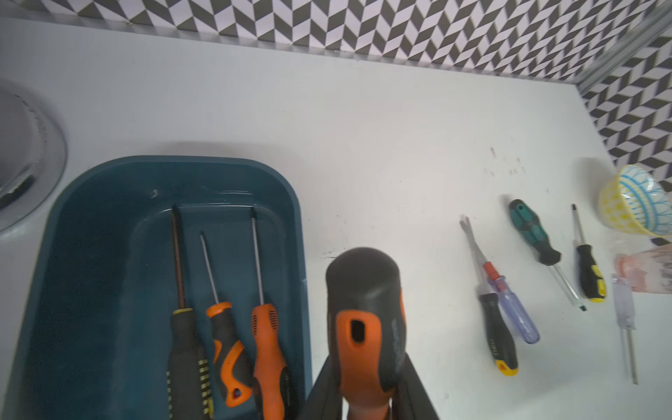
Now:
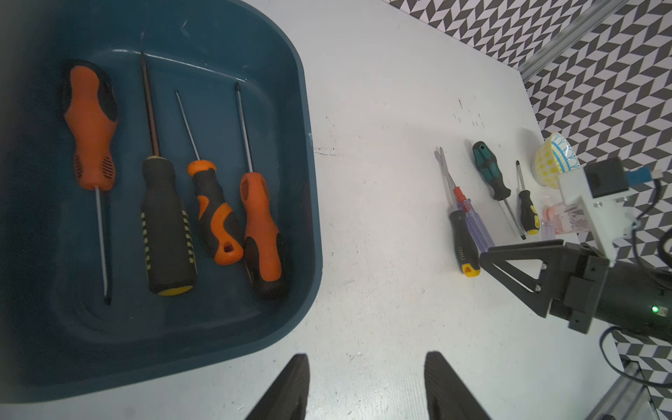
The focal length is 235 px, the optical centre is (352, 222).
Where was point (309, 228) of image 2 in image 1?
[305, 380]
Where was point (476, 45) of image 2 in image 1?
[514, 70]
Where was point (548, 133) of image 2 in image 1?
[621, 152]
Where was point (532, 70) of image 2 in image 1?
[593, 79]
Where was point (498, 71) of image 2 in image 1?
[544, 95]
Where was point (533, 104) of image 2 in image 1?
[598, 118]
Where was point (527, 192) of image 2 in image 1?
[588, 247]
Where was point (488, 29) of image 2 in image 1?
[527, 53]
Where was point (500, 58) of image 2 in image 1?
[547, 75]
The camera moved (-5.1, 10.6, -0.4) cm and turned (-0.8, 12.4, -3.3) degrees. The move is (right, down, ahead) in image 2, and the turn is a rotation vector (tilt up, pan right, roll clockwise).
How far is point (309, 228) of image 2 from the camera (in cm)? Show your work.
Same point in image 1: (305, 380)
Lens distortion: small, but non-square pixels can throw off triangulation
Depth by eye ≈ 17.7 cm
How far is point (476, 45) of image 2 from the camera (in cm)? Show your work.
Same point in image 1: (514, 70)
Lens distortion: small, but non-square pixels can throw off triangulation
Depth by eye ≈ 56.7 cm
